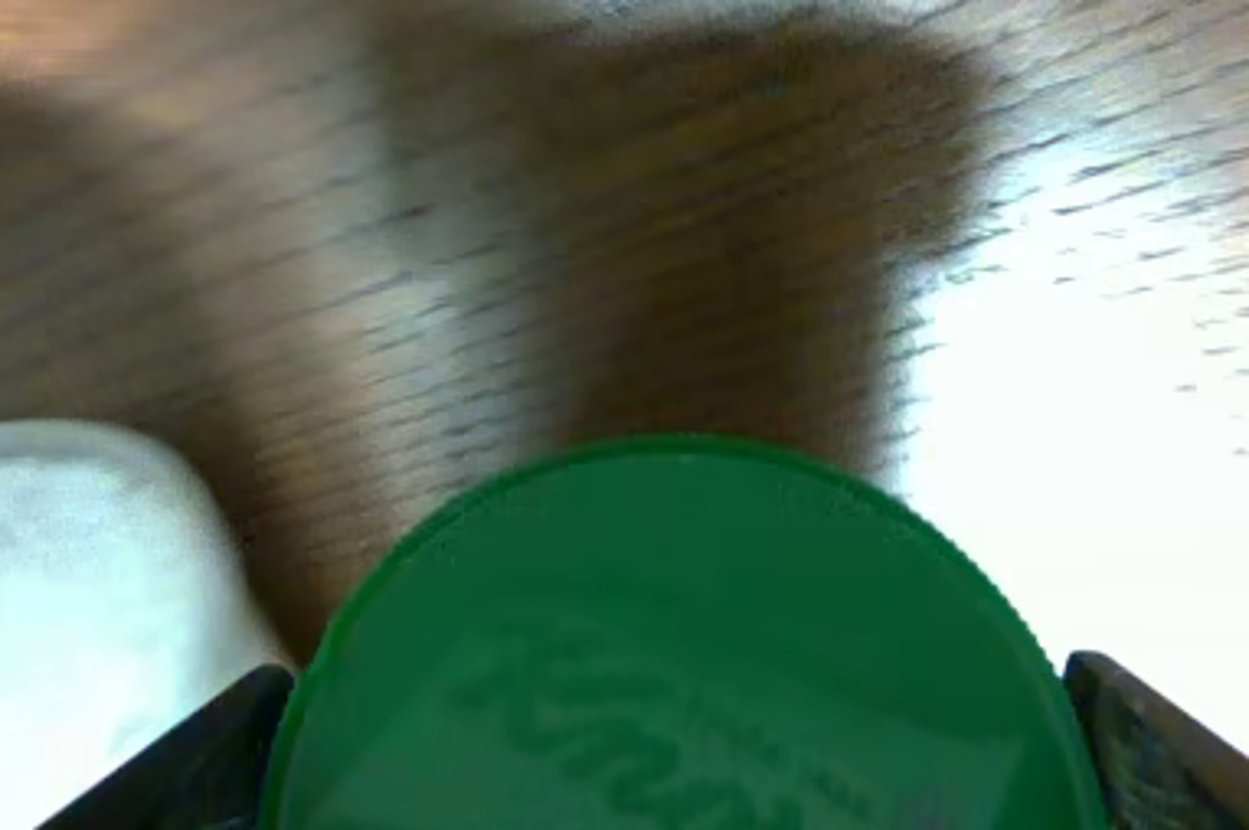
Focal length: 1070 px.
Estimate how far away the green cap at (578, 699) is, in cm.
7.5
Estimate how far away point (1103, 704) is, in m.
0.087
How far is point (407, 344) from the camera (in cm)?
12.3
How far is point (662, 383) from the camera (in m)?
0.124
